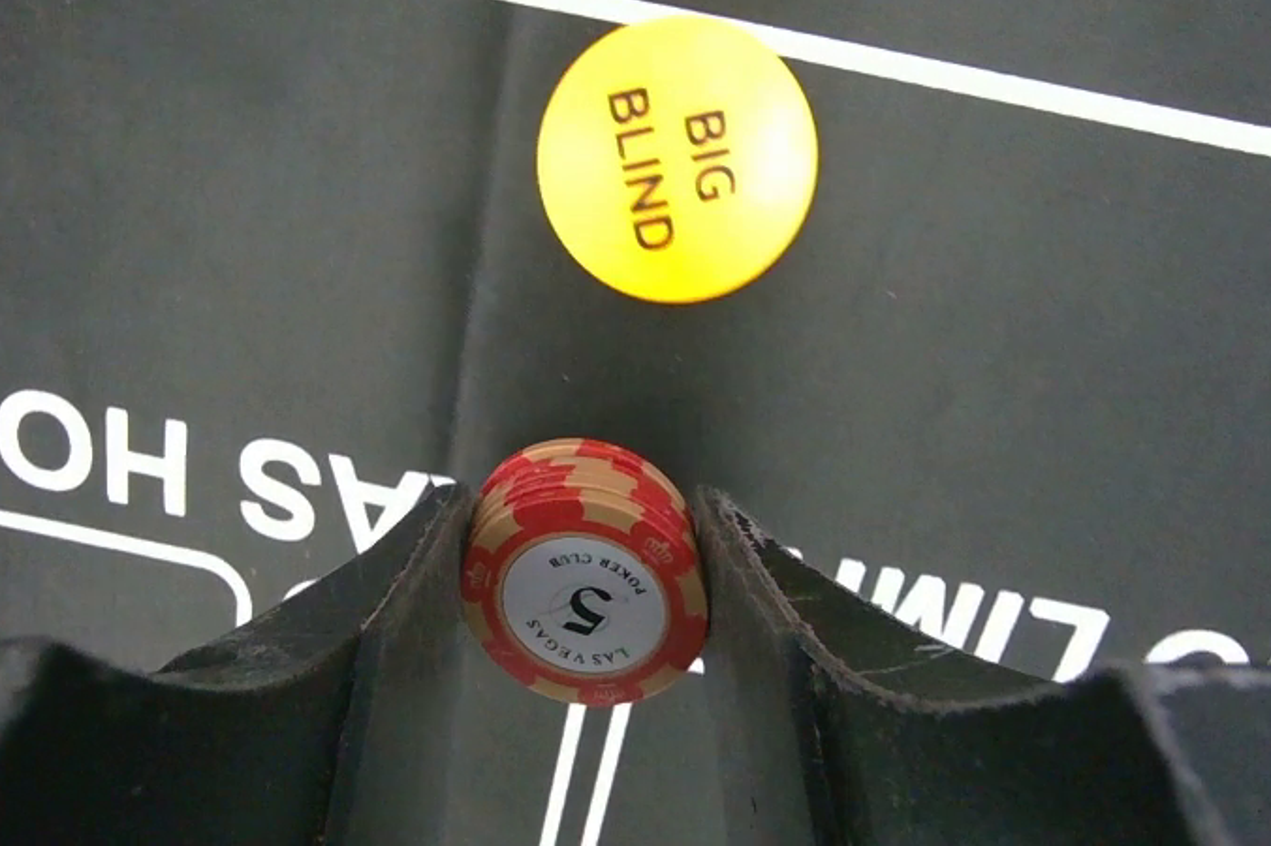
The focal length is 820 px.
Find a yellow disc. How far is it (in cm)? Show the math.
Location: (677, 158)
Edge pixels: (654, 19), (701, 299)
Size in pixels = √((701 - 654)² + (299 - 19)²) = 284 px
True size ≈ 4.8 cm
Distance from the camera = focal length · true size / size in pixels = 820 · 4.8 / 284 = 13.9 cm
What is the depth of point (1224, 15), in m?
0.13
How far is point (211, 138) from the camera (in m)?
0.15
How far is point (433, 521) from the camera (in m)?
0.12
